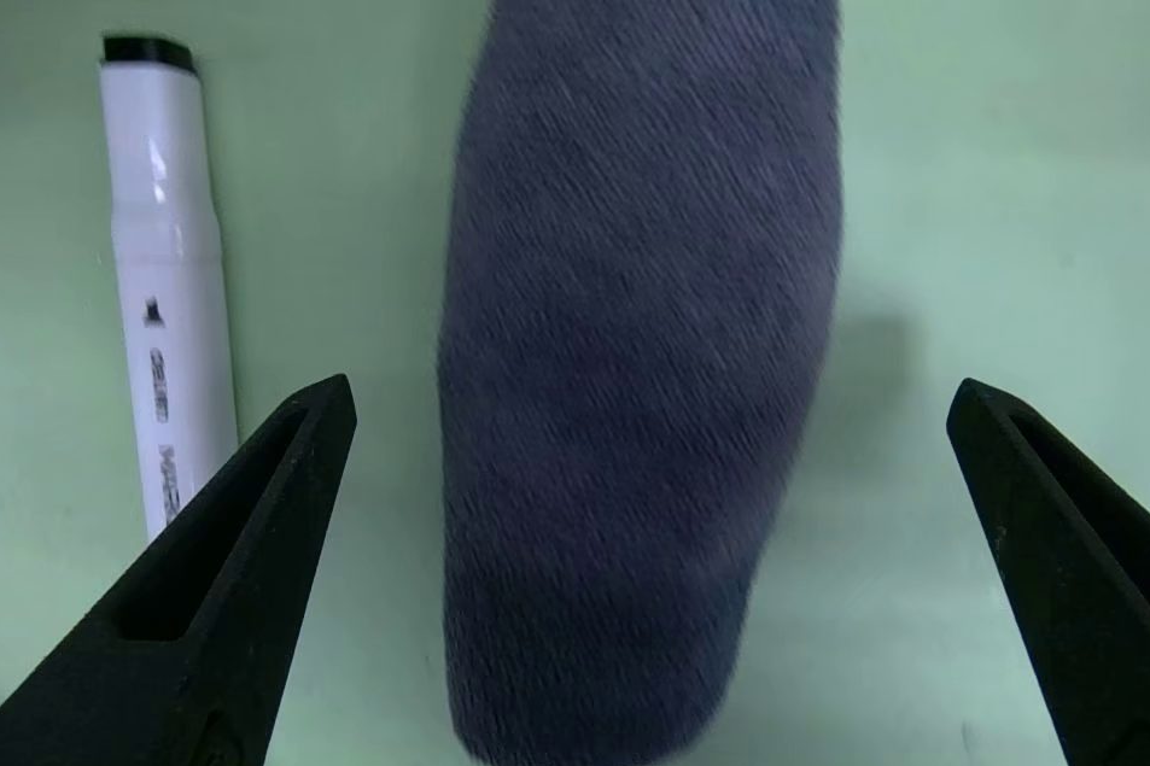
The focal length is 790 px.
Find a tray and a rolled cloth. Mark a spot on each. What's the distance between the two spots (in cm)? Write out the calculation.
Tray: pixel (1070, 180), depth: about 13.5 cm
Rolled cloth: pixel (635, 385), depth: about 10.5 cm
Gap across the image: about 8.7 cm
Depth gap = 13.5 - 10.5 = 3.0 cm
Total distance = sqrt(gap across the image^2 + depth gap^2) = sqrt(8.7^2 + 3.0^2) = 9.2 cm
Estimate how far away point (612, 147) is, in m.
0.098
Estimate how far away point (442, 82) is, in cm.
14.0
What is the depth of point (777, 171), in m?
0.098
